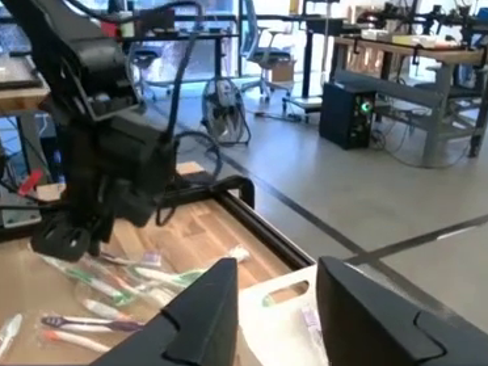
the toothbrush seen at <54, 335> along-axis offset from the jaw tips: 11 in
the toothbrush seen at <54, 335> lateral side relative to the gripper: left
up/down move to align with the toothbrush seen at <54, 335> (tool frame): 9 in down
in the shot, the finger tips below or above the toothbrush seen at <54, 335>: above
